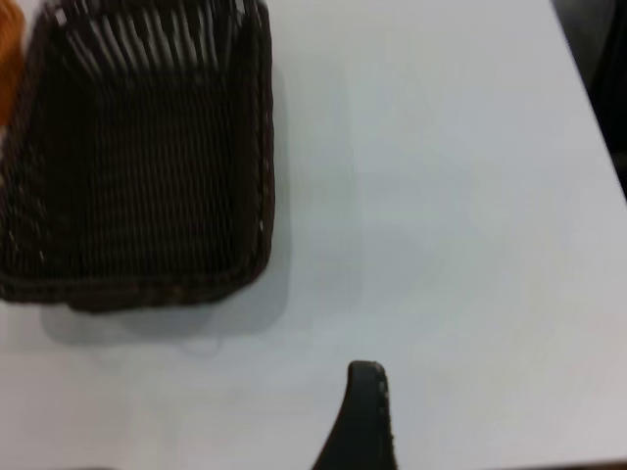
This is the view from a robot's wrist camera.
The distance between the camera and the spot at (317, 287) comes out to 48 cm.
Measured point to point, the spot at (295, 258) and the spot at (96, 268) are 16 cm apart.
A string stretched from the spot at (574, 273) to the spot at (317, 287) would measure 21 cm.
